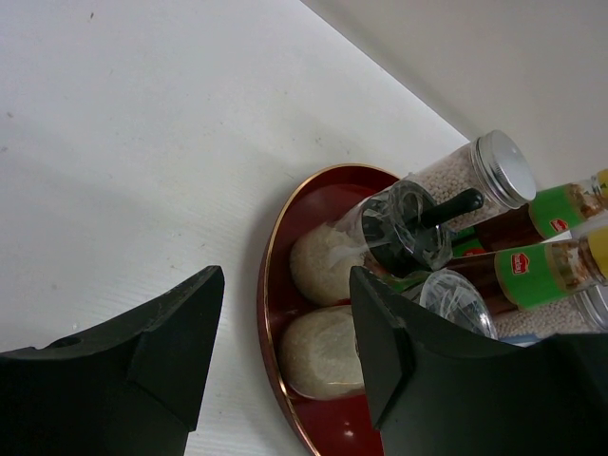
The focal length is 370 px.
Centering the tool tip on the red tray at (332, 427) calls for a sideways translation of 3.1 cm to the right.
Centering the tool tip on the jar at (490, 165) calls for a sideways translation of 13.6 cm to the right.
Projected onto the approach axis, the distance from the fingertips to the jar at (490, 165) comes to 11.1 cm.
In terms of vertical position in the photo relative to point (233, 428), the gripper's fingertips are further up.
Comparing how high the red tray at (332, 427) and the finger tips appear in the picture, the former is lower.
